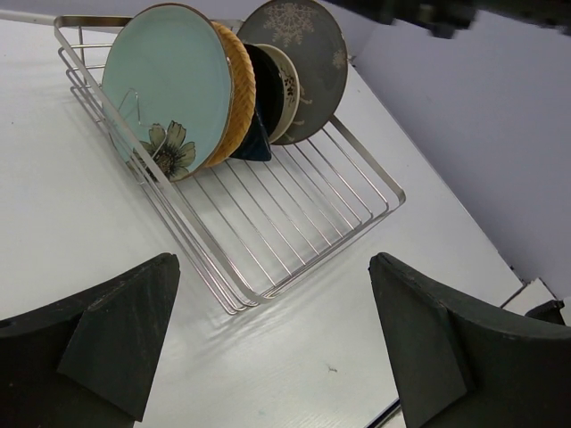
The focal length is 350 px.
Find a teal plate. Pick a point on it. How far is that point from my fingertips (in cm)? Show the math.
Where the fingertips would meet: pixel (274, 257), depth ≈ 14.9 cm
Teal plate: pixel (167, 67), depth ≈ 39.7 cm
Ahead = object depth - fingertip depth = 39.7 - 14.9 = 24.8 cm
Right of the fingertips ≈ -13.3 cm
Down from the fingertips ≈ -19.0 cm
Total distance = √(ahead² + right² + down²) = √(24.8² + (-13.3)² + (-19.0)²) = 34.0 cm
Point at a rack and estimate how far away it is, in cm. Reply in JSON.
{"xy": [254, 225], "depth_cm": 49.0}
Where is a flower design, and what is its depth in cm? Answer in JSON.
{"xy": [288, 18], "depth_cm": 50.7}
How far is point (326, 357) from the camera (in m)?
0.428
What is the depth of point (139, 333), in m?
0.110
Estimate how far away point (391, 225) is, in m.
0.632
